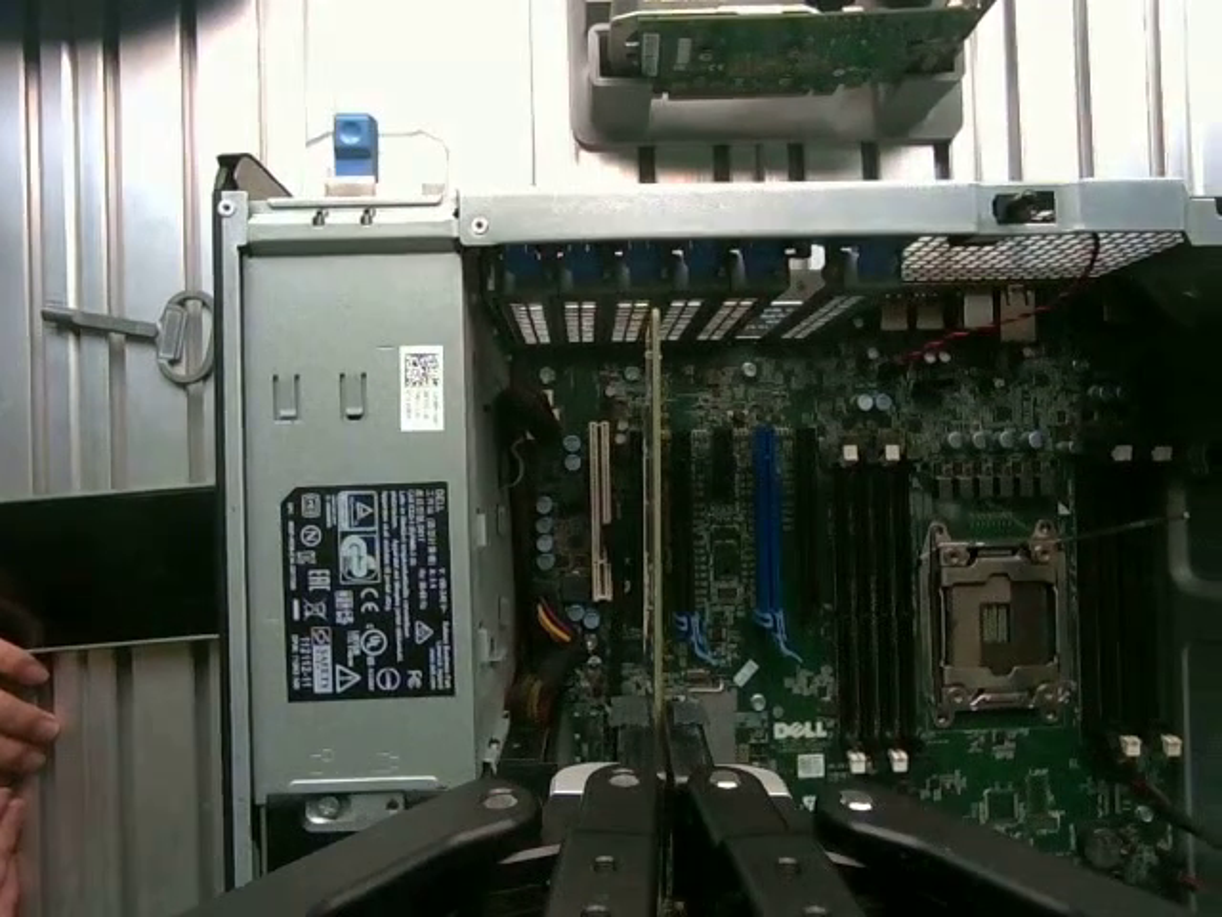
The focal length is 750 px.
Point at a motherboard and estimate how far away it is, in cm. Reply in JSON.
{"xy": [913, 516], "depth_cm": 37.7}
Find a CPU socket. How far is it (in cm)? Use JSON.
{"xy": [995, 619], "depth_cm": 37.4}
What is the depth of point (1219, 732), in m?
0.356
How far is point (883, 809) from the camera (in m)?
0.093
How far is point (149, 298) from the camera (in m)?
0.383
